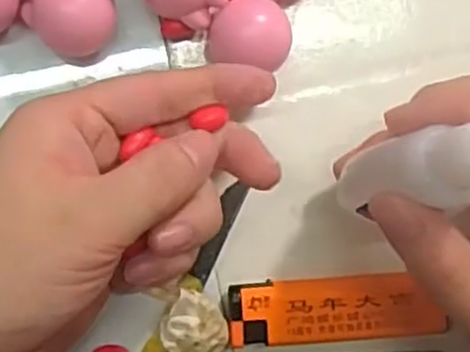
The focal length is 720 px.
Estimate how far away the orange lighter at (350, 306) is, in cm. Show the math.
Edges: (226, 319), (436, 306)
Physical span ≈ 7.9 cm
Span in the image = √((436 - 226)² + (319 - 306)²) = 210 px
Depth = focal length · physical span / span in the image = 720 · 7.9 / 210 = 27.1 cm
